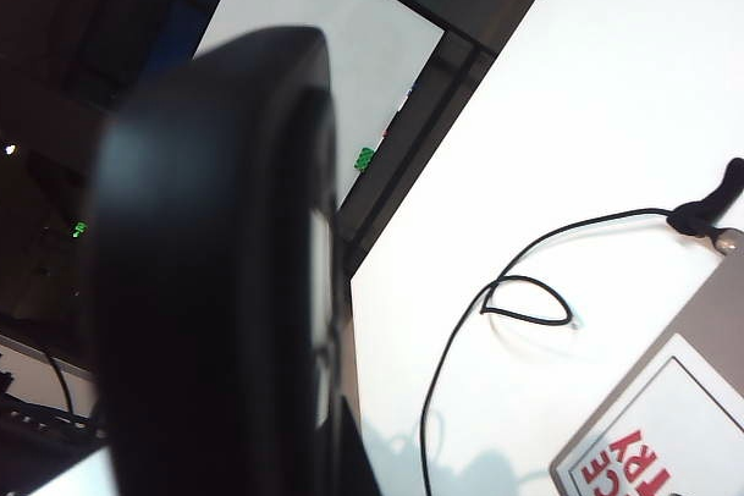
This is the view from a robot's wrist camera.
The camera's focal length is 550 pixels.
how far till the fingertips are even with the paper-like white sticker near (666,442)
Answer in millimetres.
88 mm.
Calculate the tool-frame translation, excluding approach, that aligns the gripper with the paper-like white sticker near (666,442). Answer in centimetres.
13.5 cm right; 12.5 cm down.
